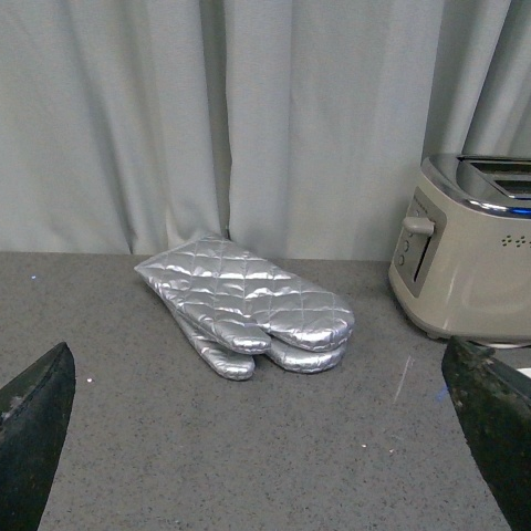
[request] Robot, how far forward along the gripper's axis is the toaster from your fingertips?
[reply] The toaster: 32.1 centimetres.
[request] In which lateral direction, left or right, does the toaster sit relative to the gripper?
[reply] Right!
